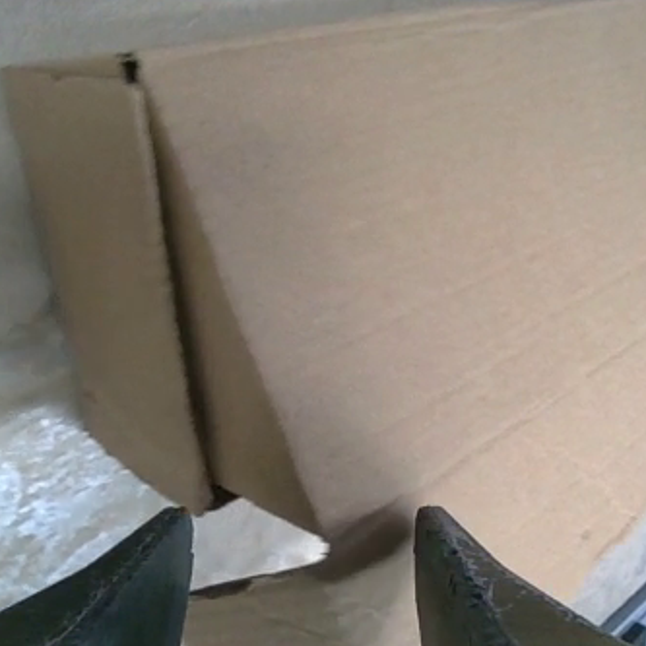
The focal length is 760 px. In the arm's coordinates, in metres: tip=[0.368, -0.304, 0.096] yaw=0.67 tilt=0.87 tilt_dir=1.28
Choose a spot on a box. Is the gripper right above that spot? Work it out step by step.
Box: at (381, 262)
Spot straight below the gripper: (303, 523)
Gap right in the image ≈ 0.025 m
Gap up in the image ≈ 0.048 m
Image right, in the arm's axes = (cos(yaw), sin(yaw)) = (cos(0.67), sin(0.67)) = (0.784, 0.621)
Image up, in the arm's axes = (-sin(yaw), cos(yaw)) = (-0.621, 0.784)
Move = gap right · image right + gap up · image up = 0.025 · (0.784, 0.621) + 0.048 · (-0.621, 0.784) = (-0.010, 0.053) m
Goal = tip + move = (0.368, -0.304) + (-0.010, 0.053) = (0.358, -0.251) m
Length of the move = √((-0.010)² + 0.053²) = 0.054 m
Lined up (within 0.02 m)? 0.054 ≥ 0.02, so no
